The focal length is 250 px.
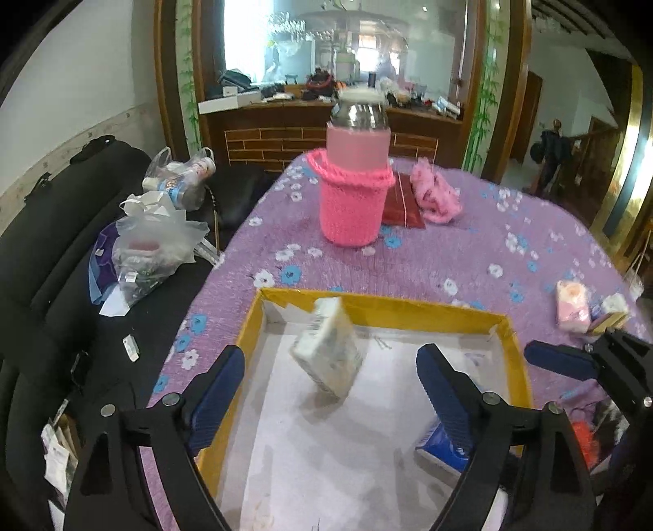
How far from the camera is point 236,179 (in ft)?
2.95

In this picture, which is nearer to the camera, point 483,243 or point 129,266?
point 483,243

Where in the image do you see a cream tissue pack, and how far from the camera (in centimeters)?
(327,347), 15.1 centimeters

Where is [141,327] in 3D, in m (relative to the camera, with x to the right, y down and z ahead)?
(-0.525, 0.133, 0.553)

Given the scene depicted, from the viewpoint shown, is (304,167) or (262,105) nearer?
(304,167)

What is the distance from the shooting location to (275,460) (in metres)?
0.14

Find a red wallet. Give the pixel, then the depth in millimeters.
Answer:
[402, 204], 346 millimeters

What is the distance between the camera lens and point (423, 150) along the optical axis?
35.66 inches

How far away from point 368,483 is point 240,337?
138 millimetres

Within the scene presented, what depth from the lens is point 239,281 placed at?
254 mm

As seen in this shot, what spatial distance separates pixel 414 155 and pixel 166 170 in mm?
986

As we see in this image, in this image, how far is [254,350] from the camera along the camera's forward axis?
18.9 centimetres

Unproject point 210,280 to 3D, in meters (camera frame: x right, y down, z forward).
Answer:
(-0.130, 0.001, 0.254)

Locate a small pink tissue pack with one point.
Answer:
(571,306)

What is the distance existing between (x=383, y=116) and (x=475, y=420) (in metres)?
0.25

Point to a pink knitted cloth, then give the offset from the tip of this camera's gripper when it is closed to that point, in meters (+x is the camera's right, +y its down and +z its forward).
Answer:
[435,196], offset (0.158, -0.160, 0.215)

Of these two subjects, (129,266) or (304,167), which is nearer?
(304,167)

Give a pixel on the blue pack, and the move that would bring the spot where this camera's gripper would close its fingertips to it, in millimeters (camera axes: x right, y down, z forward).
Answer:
(441,449), offset (72, 75, -5)

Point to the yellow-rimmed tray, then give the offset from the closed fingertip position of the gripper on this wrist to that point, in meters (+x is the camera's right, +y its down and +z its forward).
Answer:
(408, 311), offset (0.064, -0.010, 0.067)

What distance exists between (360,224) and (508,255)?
0.756 feet

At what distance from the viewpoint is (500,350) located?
0.601 ft

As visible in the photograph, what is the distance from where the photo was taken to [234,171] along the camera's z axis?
36.77 inches

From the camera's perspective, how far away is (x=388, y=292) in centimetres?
25.1
